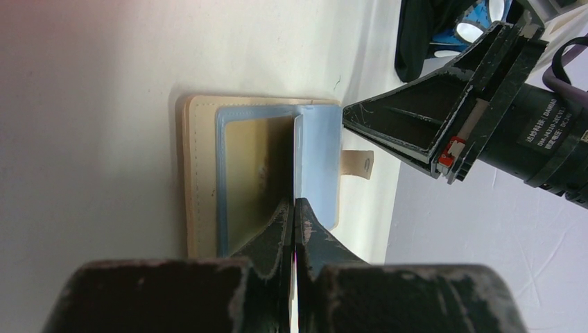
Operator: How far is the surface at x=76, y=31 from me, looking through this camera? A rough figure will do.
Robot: 7cm.
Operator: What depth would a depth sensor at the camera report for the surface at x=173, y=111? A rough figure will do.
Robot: 10cm.
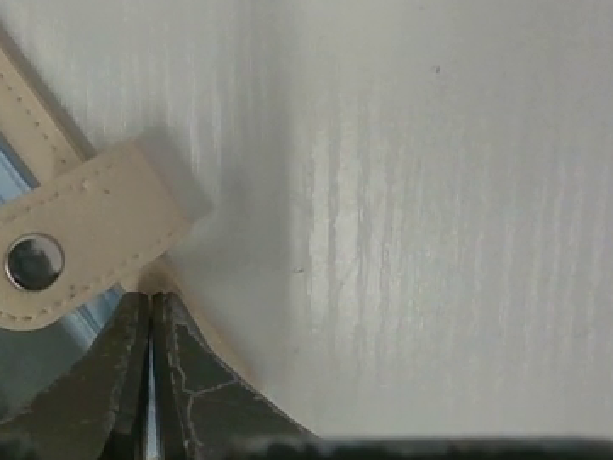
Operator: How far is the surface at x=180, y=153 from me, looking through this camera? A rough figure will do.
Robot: 15cm.
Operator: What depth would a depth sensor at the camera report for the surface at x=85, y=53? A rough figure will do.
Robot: 14cm.
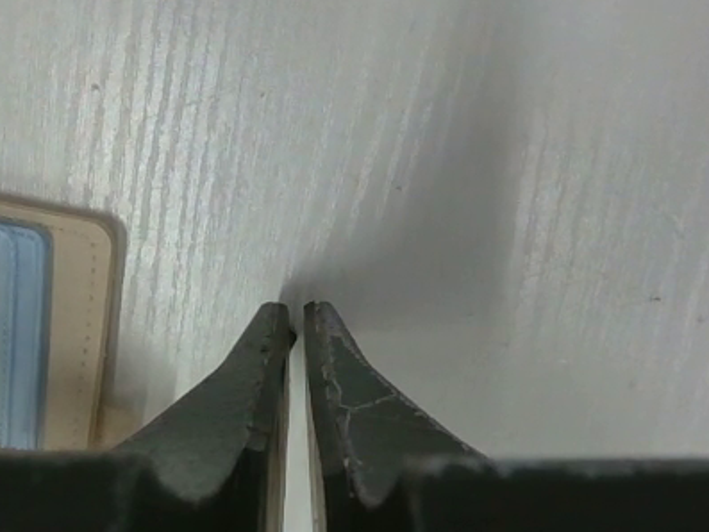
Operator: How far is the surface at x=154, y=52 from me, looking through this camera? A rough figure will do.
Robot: 14cm.
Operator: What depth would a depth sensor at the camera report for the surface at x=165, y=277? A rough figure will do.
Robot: 15cm.
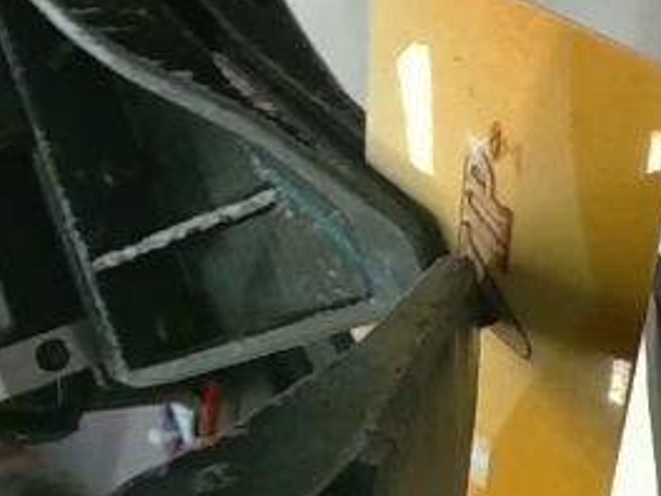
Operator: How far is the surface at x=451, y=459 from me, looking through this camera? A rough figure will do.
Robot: 12cm.
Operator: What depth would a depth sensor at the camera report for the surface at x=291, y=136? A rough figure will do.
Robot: 17cm.
